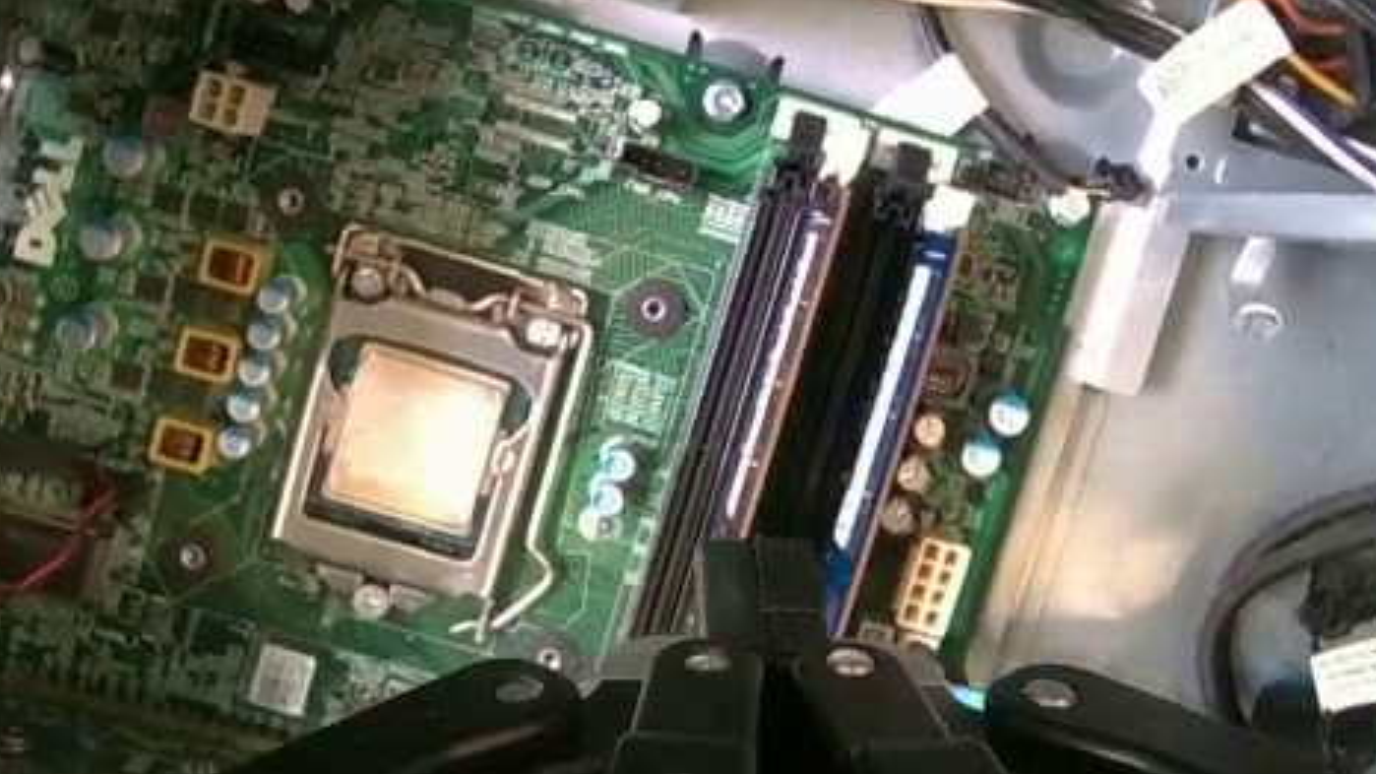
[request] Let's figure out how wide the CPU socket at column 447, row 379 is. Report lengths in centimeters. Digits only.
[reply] 5.0
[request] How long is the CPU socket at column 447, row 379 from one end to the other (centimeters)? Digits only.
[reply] 7.2
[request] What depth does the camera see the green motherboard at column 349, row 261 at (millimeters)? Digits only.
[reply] 230
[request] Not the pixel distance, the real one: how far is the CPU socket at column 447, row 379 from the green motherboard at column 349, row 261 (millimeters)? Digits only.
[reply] 30
